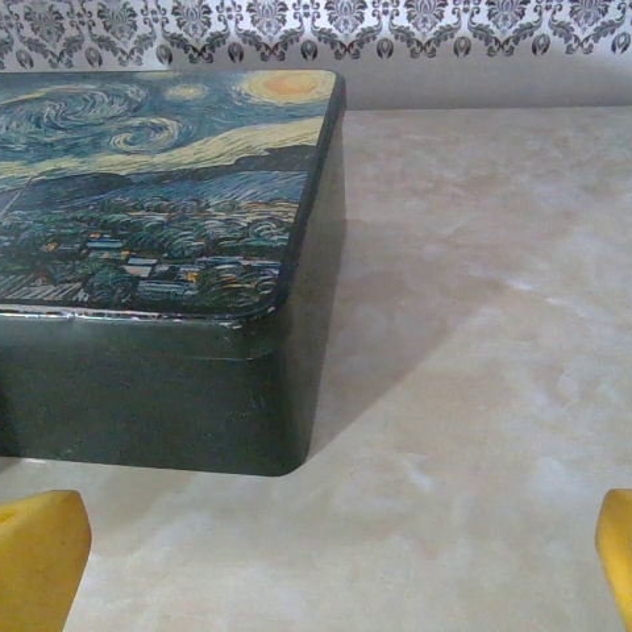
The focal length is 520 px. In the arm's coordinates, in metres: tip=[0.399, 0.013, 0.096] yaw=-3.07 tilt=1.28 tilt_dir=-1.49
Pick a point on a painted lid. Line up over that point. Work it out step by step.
Painted lid: pixel (96, 194)
Where the gripper would land: below the image
Error right in the image ≈ -0.085 m
Error up in the image ≈ 0.118 m
Image right, in the arm's axes = (cos(yaw), sin(yaw)) = (cos(-3.07), sin(-3.07)) = (-0.997, -0.072)
Image up, in the arm's axes = (-sin(yaw), cos(yaw)) = (0.072, -0.997)
Move = error right * image right + error up * image up = -0.085 * (-0.997, -0.072) + 0.118 * (0.072, -0.997) = (0.093, -0.112) m
New position = tip + move = (0.399, 0.013) + (0.093, -0.112) = (0.492, -0.099) m
Length of the move = sqrt(0.093^2 + (-0.112)^2) = 0.146 m
Already lined up (within 0.02 m)? 0.146 >= 0.02, so no
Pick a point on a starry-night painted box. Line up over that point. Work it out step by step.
Starry-night painted box: pixel (132, 231)
Where the gripper would land: below the image
Error right in the image ≈ -0.065 m
Error up in the image ≈ 0.095 m
Image right, in the arm's axes = (cos(yaw), sin(yaw)) = (cos(-3.07), sin(-3.07)) = (-0.997, -0.072)
Image up, in the arm's axes = (-sin(yaw), cos(yaw)) = (0.072, -0.997)
Move = error right * image right + error up * image up = -0.065 * (-0.997, -0.072) + 0.095 * (0.072, -0.997) = (0.072, -0.090) m
New position = tip + move = (0.399, 0.013) + (0.072, -0.090) = (0.471, -0.077) m
Length of the move = sqrt(0.072^2 + (-0.090)^2) = 0.115 m
Already lined up (within 0.02 m)? 0.115 >= 0.02, so no
